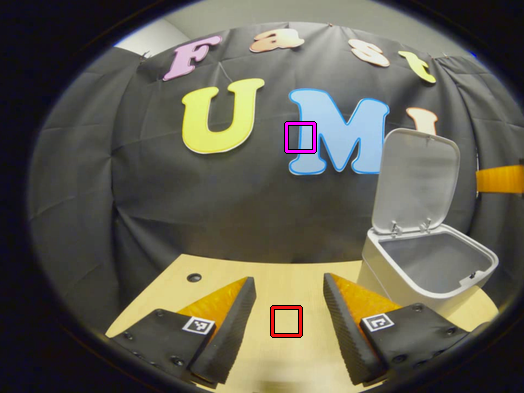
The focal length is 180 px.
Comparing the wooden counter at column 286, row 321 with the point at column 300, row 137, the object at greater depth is the point at column 300, row 137.
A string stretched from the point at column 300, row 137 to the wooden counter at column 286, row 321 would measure 621 mm.
